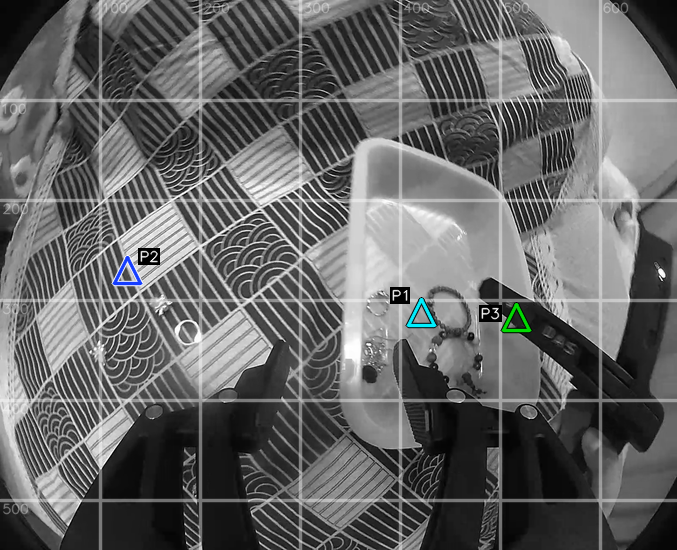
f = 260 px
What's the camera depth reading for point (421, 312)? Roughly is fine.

26 centimeters

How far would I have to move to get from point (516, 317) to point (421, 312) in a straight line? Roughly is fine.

13 centimeters

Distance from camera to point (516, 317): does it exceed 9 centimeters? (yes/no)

Yes

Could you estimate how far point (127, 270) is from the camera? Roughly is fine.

20 centimeters

